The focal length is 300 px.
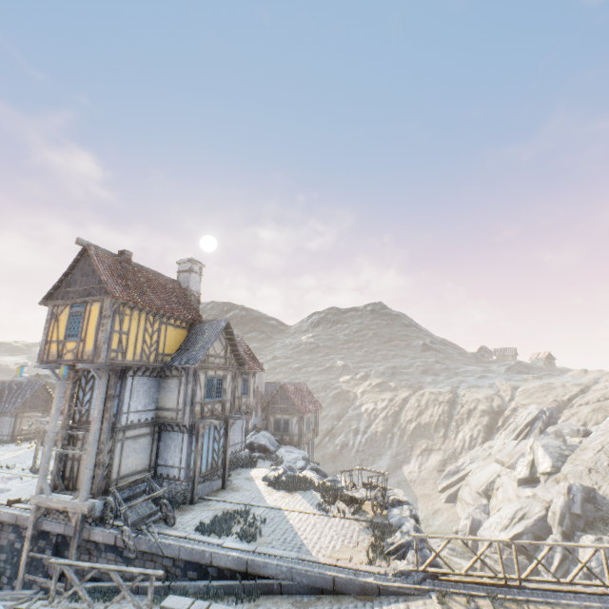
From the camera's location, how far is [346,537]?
1248cm

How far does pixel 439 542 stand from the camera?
2984cm

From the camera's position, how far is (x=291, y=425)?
1204 inches

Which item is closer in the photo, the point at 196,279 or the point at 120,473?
the point at 120,473

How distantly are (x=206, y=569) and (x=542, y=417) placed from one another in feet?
132

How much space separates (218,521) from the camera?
43.2ft

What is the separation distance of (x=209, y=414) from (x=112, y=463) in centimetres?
501

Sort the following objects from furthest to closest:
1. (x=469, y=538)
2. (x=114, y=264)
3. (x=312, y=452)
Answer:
(x=312, y=452) > (x=114, y=264) > (x=469, y=538)

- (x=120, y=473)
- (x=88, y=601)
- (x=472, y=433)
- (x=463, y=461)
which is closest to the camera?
(x=88, y=601)

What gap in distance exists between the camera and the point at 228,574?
11141mm

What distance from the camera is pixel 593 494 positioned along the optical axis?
2342cm

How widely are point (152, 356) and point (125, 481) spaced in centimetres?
609

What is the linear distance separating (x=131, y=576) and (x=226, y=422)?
25.7ft

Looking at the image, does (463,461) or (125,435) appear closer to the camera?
(125,435)

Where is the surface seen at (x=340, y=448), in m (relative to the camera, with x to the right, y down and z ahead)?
(6.08, 24.57, 51.91)

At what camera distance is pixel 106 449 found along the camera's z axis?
14.3 meters

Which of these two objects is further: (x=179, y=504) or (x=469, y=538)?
(x=179, y=504)

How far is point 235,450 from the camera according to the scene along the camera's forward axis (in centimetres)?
2241

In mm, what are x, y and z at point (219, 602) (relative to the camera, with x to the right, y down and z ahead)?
(-2917, 10218, 10430)

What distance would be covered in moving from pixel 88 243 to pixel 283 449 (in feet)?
69.2

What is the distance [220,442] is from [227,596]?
851 centimetres

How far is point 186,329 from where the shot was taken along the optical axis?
752 inches

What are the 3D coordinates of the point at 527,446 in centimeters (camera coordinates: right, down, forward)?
(2359, 1504, 3219)
